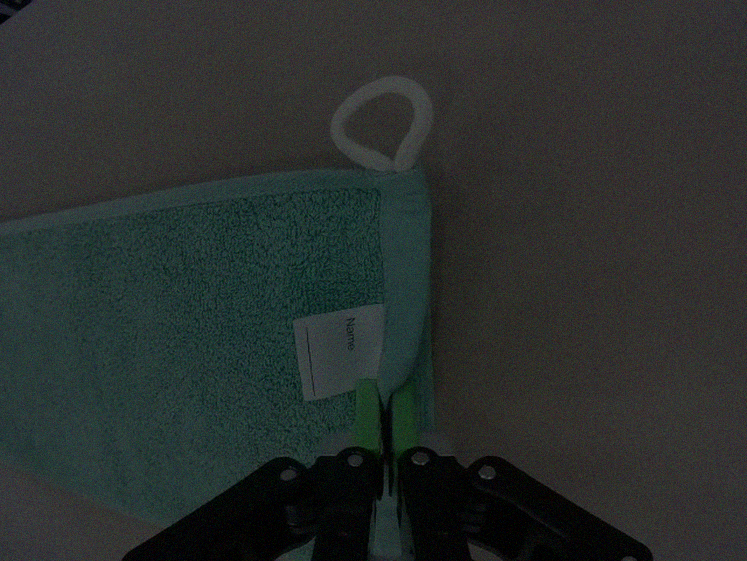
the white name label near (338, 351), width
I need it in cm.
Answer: Approximately 2.9 cm
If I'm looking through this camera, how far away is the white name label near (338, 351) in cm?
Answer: Approximately 14.0 cm
